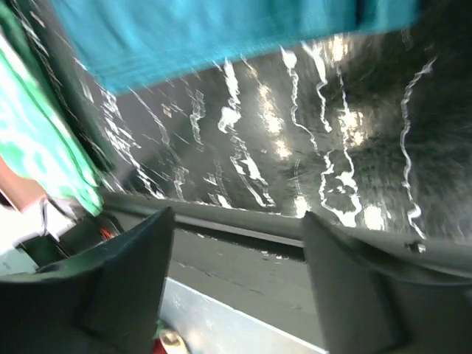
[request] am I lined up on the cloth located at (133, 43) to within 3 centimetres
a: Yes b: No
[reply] b
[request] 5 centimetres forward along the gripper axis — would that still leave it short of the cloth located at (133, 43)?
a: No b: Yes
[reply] b
